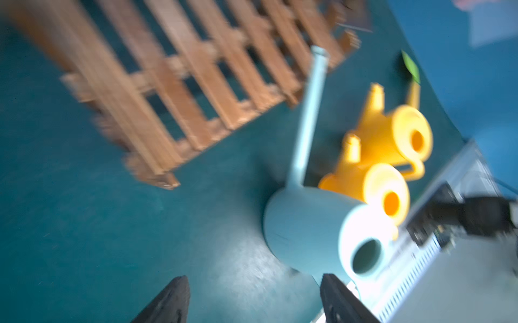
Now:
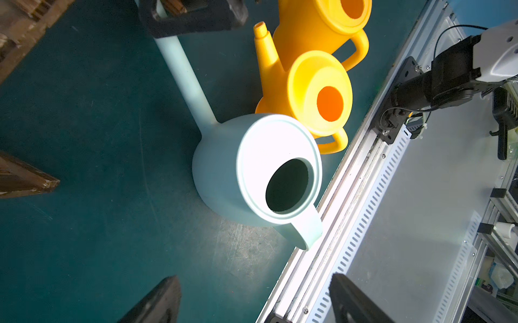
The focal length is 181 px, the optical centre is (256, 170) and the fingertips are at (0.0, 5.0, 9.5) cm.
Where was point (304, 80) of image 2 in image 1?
[379, 183]
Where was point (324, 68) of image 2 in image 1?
[394, 180]
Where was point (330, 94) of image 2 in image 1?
[393, 198]
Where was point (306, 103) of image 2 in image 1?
[376, 198]
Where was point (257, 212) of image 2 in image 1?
[345, 269]
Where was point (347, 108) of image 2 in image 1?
[402, 211]
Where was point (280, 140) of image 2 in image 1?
[370, 223]
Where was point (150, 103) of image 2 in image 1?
[254, 154]
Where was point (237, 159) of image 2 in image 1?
[341, 228]
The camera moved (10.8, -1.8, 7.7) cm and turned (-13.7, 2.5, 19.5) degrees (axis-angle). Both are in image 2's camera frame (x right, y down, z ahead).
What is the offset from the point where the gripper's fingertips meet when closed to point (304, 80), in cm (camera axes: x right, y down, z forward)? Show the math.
Same point in image 1: (379, 183)
Lens distortion: small
Corrected for the turn = (379, 183) rotated by (13.7, -2.5, -19.5) degrees = (362, 99)
Shift in x = 362 - 304 = 58 px
Pixels from centre = 362 - 256 = 106 px
Depth = (focal length * move right - pixels from centre * move ahead) / shift = (181 * 10.8 - 106 * 7.7) / 58 = (1954.8 - 816.2) / 58 = 1138.6 / 58 = 19.6 cm
Right of the camera ~ 5.2 cm
Down from the camera ~ -9.1 cm
From the fingertips = (right, down, depth) - fingertips = (5.2, -9.1, 19.6) - (0.0, 5.0, 9.5) = (5.2, -14.1, 10.1) cm
If I closed now, would that point be between the fingertips? no
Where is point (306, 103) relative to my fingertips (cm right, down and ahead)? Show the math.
Same point in image 1: (376, 198)
Lens distortion: small
Corrected for the turn = (376, 198) rotated by (13.7, -2.5, -19.5) degrees = (362, 115)
Shift in x = 362 - 306 = 56 px
Pixels from centre = 362 - 256 = 106 px
Depth = (focal length * move right - pixels from centre * move ahead) / shift = (181 * 10.8 - 106 * 7.7) / 56 = (1954.8 - 816.2) / 56 = 1138.6 / 56 = 20.3 cm
Right of the camera ~ 5.6 cm
Down from the camera ~ -7.0 cm
From the fingertips = (right, down, depth) - fingertips = (5.6, -7.0, 20.3) - (0.0, 5.0, 9.5) = (5.6, -12.0, 10.8) cm
If I closed now, would that point be between the fingertips? no
